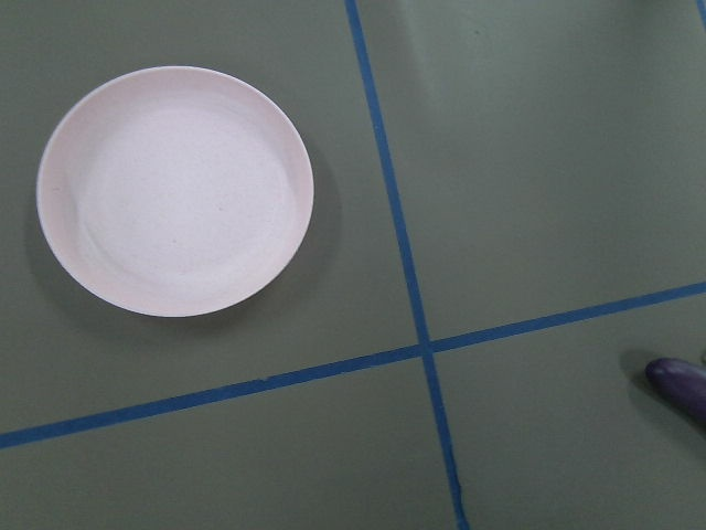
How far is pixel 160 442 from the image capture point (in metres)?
0.36

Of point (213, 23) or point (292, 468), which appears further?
point (213, 23)

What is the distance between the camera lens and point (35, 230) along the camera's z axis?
1.162ft

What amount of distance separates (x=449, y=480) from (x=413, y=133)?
28.5cm

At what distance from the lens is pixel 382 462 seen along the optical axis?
393mm

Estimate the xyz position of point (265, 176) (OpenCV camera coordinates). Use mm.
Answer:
(-68, -70, 396)

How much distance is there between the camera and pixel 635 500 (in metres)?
0.44

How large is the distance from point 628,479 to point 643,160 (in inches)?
11.48

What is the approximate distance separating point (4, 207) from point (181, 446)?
0.676ft

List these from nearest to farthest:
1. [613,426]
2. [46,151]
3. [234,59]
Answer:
[46,151] < [234,59] < [613,426]

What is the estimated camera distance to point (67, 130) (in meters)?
0.36

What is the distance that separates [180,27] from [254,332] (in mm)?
246

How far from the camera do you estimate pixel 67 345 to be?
13.87 inches

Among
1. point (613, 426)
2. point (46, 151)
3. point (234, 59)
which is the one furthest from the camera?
point (613, 426)

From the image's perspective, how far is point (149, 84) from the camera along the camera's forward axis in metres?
0.38

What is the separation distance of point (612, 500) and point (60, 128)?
1.719ft

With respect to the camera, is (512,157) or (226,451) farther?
(512,157)

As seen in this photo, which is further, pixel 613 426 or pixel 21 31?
pixel 613 426

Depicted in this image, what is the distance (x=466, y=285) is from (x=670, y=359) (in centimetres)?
19.6

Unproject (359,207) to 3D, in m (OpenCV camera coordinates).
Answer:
(0.005, -0.049, 0.415)

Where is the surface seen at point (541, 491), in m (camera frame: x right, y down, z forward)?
(0.155, 0.185, 0.420)

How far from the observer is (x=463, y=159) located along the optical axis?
442 mm

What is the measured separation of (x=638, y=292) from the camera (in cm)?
46.7
